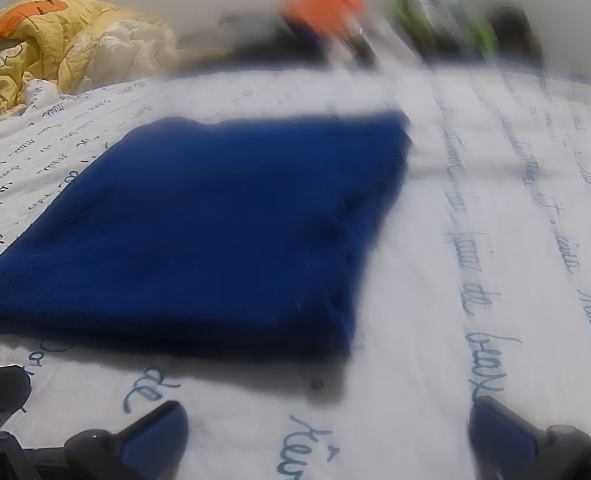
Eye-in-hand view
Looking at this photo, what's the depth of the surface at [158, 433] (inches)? 4.0 inches
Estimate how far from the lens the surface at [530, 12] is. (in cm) 228.1 centimeters
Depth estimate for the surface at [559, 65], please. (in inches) 86.7 inches
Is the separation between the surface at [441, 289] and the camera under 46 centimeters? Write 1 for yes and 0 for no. 1
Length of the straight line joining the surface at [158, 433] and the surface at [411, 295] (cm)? 13.1 centimeters
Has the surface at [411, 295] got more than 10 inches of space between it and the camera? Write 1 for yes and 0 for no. 0
